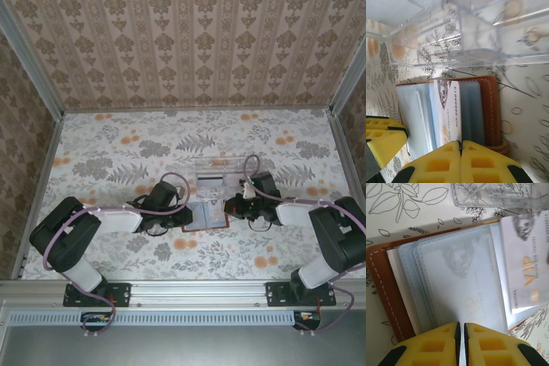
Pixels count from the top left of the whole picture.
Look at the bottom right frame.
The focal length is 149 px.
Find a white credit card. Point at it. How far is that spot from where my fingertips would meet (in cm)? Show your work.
Where the fingertips would meet: at (462, 329), depth ≈ 9.4 cm
White credit card: at (530, 267), depth ≈ 13.3 cm
Forward = object depth − fingertip depth = 13.3 − 9.4 = 3.9 cm
Right of the fingertips ≈ 6.3 cm
Down from the fingertips ≈ -4.1 cm
Distance = √(forward² + right² + down²) = √(3.9² + 6.3² + (-4.1)²) = 8.5 cm
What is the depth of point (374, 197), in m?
0.07
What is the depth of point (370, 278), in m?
0.07
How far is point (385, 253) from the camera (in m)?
0.07
